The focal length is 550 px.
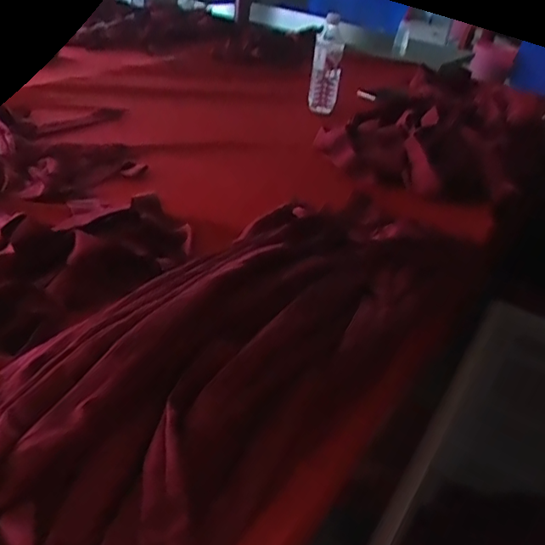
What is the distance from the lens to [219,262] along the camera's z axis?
61.0 centimetres

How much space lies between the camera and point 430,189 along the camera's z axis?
104.0cm

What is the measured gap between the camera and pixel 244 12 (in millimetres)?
2439

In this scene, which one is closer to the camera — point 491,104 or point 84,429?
point 84,429

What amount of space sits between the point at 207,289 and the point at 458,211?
0.679 metres

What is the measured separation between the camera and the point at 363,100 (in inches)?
67.54

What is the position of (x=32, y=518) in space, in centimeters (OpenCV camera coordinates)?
(-15.9, 16.3, 36.6)

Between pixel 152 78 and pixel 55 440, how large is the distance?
1.289m

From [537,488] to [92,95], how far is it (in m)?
1.324

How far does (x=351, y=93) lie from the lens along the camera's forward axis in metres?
1.757

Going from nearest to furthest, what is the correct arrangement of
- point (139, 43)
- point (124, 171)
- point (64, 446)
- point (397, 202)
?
point (64, 446)
point (124, 171)
point (397, 202)
point (139, 43)

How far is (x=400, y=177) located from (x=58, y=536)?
91.1 centimetres

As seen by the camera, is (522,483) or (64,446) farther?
(522,483)

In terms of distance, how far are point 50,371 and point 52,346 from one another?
0.044 metres

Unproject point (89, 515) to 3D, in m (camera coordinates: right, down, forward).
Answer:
(-0.127, 0.169, 0.384)

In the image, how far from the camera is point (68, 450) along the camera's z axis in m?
0.407

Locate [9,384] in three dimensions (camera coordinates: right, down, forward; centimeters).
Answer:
(-21.7, 9.2, 45.6)

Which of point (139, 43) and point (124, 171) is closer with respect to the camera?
point (124, 171)

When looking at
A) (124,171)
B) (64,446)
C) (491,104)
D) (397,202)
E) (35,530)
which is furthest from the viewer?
(491,104)

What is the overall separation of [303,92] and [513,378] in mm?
910

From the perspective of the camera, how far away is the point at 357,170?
1081 mm

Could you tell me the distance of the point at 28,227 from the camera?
67.3 centimetres

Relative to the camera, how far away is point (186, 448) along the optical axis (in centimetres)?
43.1
